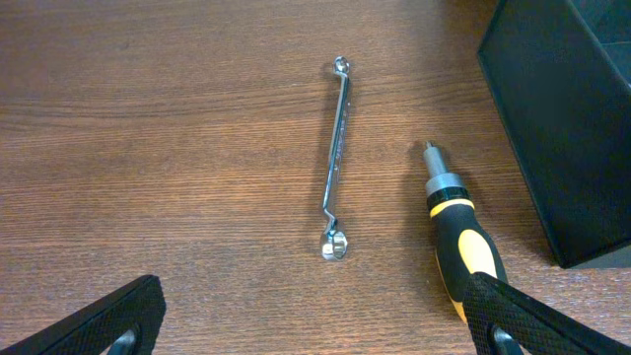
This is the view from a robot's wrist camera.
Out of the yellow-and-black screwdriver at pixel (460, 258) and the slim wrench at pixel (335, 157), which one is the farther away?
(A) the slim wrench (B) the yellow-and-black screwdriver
A
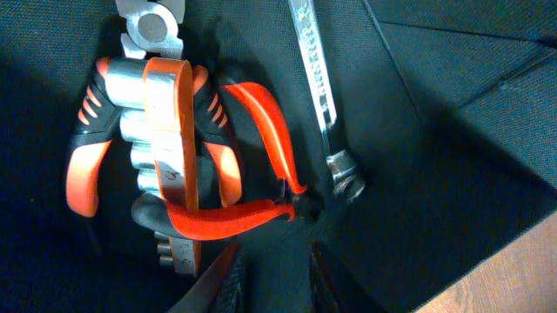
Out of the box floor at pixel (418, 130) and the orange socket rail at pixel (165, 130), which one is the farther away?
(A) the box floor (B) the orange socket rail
A
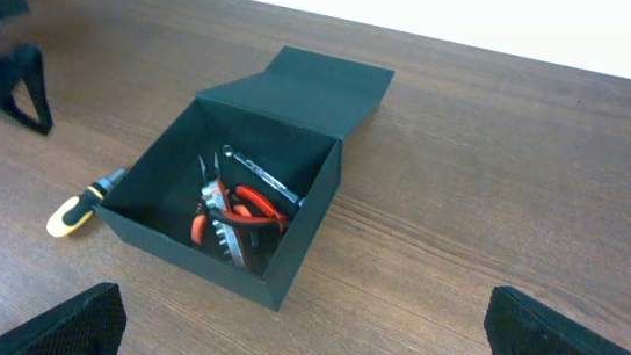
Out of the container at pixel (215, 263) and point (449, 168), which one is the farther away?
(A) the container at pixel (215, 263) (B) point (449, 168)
B
